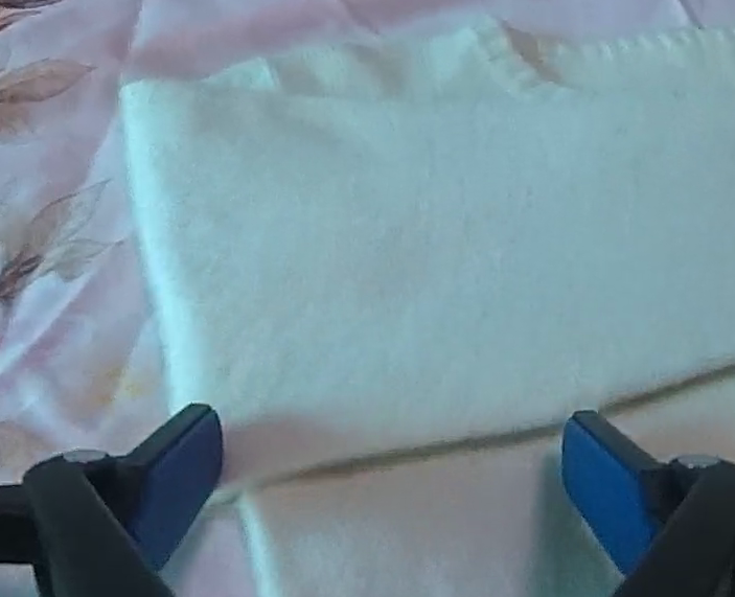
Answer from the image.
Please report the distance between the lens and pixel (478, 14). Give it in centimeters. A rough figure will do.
That's 30cm.
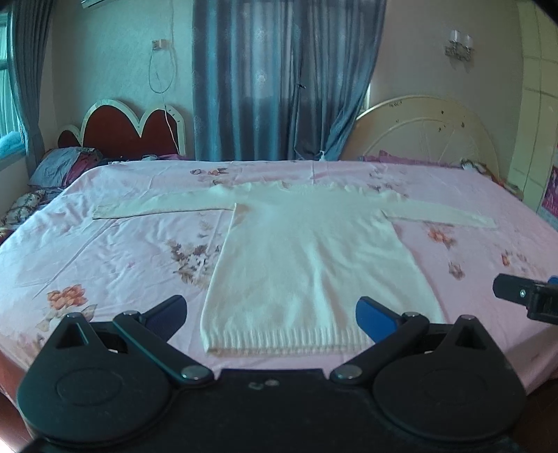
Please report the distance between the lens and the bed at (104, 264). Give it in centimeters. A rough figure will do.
That's 42cm.
